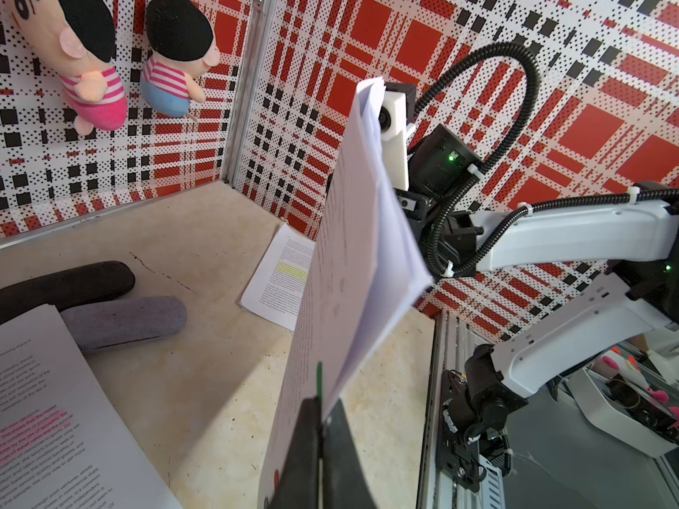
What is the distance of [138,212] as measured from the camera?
23.11 inches

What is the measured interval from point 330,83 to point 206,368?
0.639 m

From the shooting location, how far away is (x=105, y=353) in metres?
0.369

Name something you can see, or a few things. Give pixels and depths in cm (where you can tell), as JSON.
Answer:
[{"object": "green paperclip", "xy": [319, 378]}, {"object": "yellow-banded document", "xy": [281, 281], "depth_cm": 61.9}]

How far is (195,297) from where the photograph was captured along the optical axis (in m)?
0.497

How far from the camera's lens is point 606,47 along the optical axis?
0.515 meters

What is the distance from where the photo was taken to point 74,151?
0.481 m

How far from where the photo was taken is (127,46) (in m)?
0.462

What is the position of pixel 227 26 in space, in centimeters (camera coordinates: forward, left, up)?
(61.3, 25.0, 47.4)

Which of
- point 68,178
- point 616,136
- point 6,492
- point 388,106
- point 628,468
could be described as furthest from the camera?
point 628,468

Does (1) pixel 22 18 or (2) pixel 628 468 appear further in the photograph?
(2) pixel 628 468

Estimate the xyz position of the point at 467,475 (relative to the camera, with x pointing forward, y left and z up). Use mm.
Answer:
(464, -197, -323)

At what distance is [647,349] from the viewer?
977 mm

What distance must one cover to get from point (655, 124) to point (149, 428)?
0.901 metres

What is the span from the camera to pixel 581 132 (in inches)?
22.47

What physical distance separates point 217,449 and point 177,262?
12.81 inches

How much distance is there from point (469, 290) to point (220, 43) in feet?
2.680

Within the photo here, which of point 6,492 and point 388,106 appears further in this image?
point 6,492
